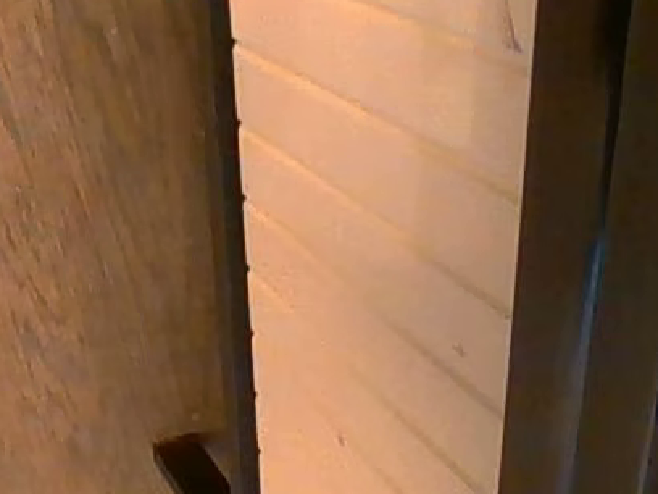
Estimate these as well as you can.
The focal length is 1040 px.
> Is the handle strip at pixel (592, 312) nearer than 60mm to the camera or not? Yes or no?
No.
> Work out which of the surface at (126, 52) and the surface at (444, 367) is closer to the camera.
Should be the surface at (444, 367).
> Of the two, the surface at (336, 441) and the surface at (47, 160), which one is farther back?
Probably the surface at (47, 160).
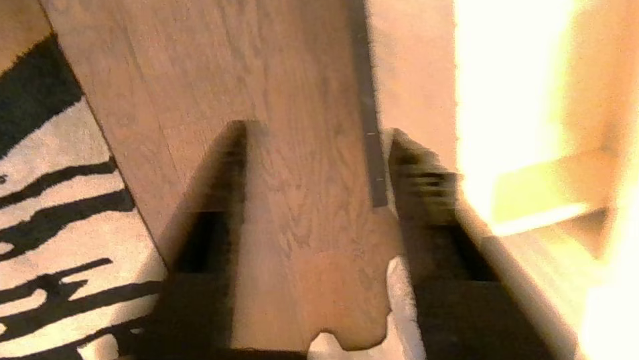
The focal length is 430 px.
> Is the surface at (136, 235) nearer than 490mm to the camera or not? Yes or no?
No.
> Work out which of the surface at (350, 352) and the surface at (1, 293) is closer to the camera.
Should be the surface at (1, 293).
> Of the two, the surface at (41, 91) and the surface at (293, 184), which one is farther back?
Probably the surface at (293, 184).
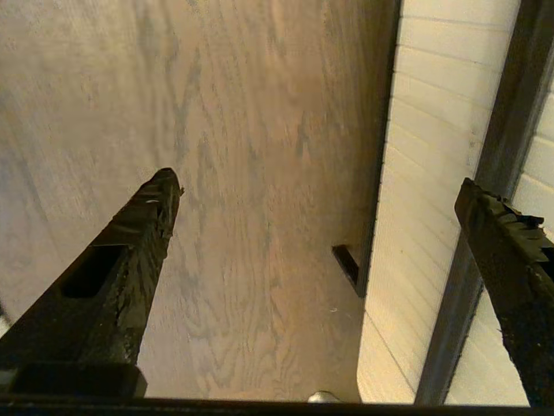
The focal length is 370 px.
> Is the handle strip at pixel (504, 149) nearer than 400mm to the camera or not? Yes or no?
Yes.
> Work out which of the surface at (438, 249) and the surface at (346, 312) is closer to the camera.
Should be the surface at (438, 249).
> Of the two, the surface at (435, 129) and the surface at (78, 100), which one is farther back?
Probably the surface at (78, 100).
